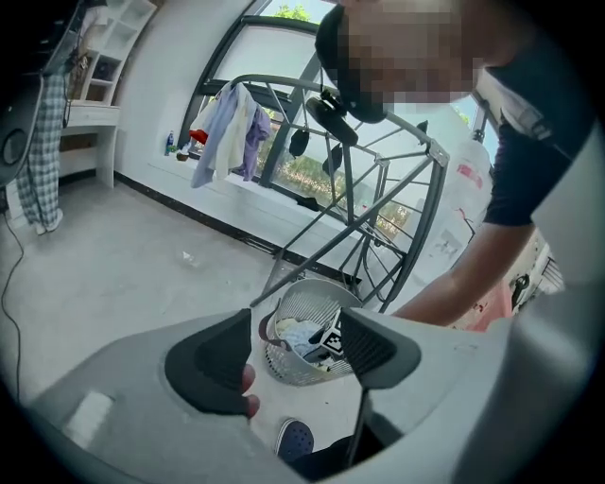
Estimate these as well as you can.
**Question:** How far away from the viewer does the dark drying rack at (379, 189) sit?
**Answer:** Roughly 75.7 cm.

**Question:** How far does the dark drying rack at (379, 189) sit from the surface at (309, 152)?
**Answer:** The distance is about 63.3 cm.

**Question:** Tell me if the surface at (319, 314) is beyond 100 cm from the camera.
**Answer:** no

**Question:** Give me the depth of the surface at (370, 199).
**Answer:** About 117.7 cm.

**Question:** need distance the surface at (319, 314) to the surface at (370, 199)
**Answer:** ~106.1 cm

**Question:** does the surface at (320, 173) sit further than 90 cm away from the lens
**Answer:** yes

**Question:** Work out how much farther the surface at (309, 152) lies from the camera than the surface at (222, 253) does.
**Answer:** It's 21.2 cm farther away.

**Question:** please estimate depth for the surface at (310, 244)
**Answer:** Around 99.0 cm.

